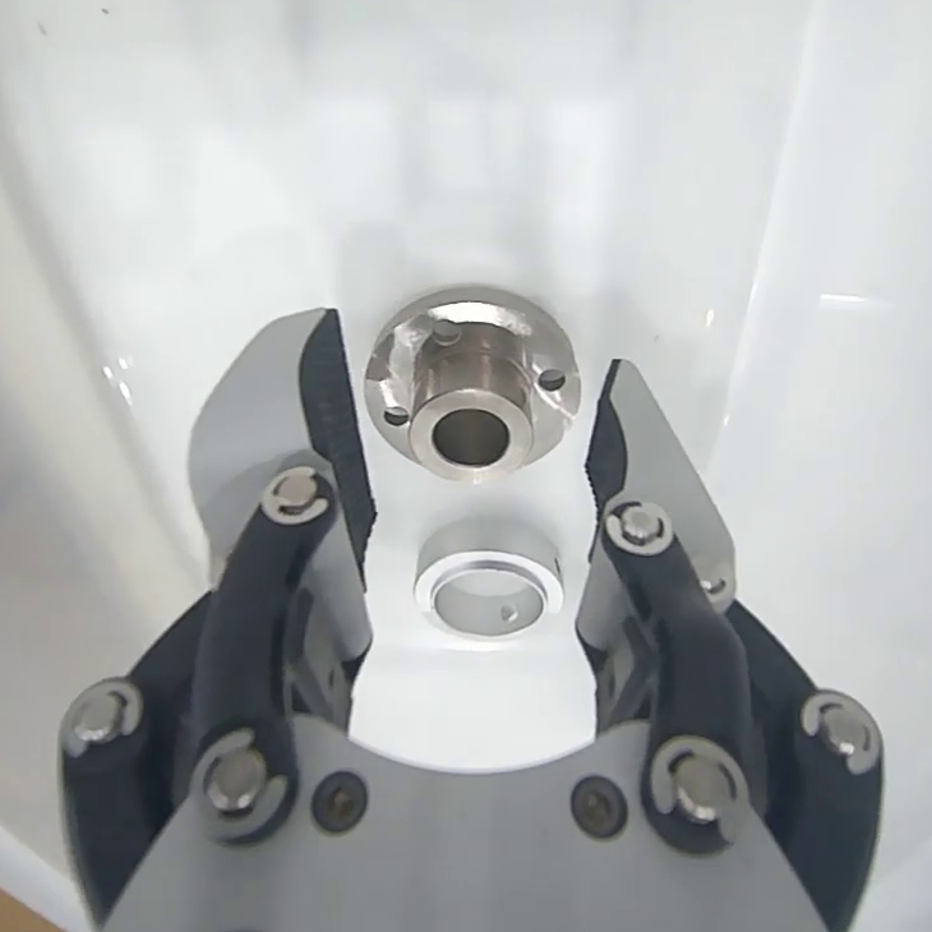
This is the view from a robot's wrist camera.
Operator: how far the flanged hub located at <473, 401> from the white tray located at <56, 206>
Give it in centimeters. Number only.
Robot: 11.1
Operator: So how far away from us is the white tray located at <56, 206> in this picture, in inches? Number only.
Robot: 5.7
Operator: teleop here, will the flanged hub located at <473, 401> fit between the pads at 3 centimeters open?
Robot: no
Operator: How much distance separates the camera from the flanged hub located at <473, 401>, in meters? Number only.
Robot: 0.139
